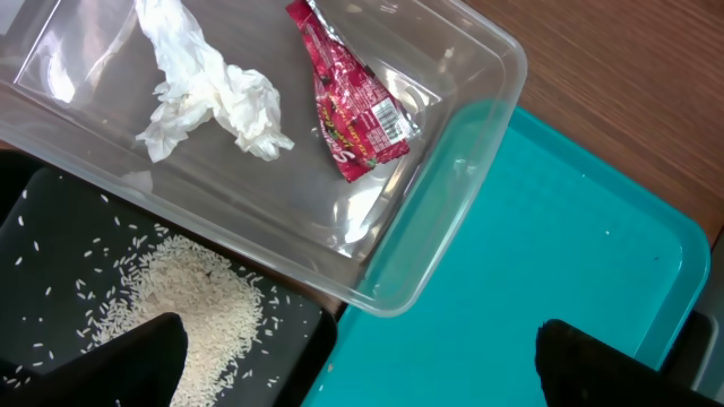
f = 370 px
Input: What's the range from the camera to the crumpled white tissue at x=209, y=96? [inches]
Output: It's roughly 9.6 inches from the lens.
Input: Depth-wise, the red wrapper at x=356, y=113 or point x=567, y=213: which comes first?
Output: It's the red wrapper at x=356, y=113.
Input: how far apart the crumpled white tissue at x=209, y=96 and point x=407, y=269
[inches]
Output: About 6.8 inches, straight-line.
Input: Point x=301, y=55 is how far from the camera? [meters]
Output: 0.302 meters or so.
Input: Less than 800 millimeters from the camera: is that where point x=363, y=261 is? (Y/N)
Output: Y
